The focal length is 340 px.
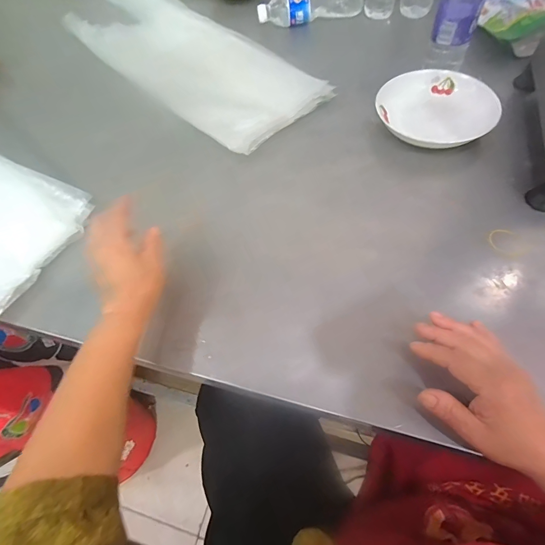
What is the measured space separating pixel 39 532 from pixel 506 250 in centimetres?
53.8

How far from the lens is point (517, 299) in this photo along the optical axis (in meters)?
0.403

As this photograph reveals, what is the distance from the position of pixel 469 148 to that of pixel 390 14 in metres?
0.443

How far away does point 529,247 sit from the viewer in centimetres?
43.4

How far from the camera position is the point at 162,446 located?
1.099 meters

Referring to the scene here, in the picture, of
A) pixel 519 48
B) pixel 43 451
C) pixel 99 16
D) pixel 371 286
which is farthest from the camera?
pixel 99 16

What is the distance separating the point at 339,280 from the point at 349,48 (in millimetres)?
663

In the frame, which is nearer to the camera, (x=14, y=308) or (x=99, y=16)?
(x=14, y=308)

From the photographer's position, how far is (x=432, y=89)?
0.588 meters

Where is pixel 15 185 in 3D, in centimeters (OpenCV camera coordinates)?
(-40.1, -13.6, 52.7)

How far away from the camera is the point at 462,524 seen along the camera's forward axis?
36.5cm

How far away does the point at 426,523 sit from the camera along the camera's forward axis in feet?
1.222

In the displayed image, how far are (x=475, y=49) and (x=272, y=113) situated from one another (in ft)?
1.351

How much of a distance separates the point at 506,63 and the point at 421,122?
0.231 meters

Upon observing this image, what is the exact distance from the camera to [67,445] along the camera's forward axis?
264 millimetres

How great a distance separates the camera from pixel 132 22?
2.620ft

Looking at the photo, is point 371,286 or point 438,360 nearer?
point 438,360

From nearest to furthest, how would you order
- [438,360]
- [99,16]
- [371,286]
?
1. [438,360]
2. [371,286]
3. [99,16]

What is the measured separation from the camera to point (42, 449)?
0.848 ft

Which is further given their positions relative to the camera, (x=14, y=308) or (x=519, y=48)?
(x=519, y=48)

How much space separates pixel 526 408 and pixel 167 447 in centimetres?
109.5

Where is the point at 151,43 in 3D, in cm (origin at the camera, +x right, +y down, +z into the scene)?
(-26.8, -50.6, 74.6)

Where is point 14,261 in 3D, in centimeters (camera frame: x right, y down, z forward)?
(-34.5, -1.4, 45.2)
